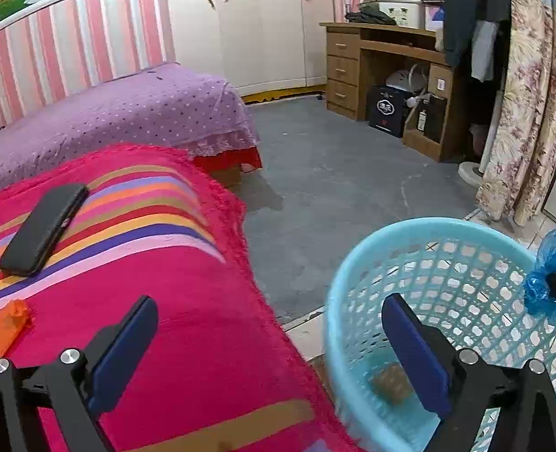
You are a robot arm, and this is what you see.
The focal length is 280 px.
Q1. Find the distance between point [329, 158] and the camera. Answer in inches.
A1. 58.2 inches

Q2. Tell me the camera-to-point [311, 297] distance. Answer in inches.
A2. 31.5 inches

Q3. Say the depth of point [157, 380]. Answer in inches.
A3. 5.7 inches

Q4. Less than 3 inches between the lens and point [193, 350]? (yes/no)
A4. No

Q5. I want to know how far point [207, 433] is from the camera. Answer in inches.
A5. 4.8 inches

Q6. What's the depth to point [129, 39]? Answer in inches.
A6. 78.9 inches

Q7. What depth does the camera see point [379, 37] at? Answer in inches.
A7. 58.5 inches

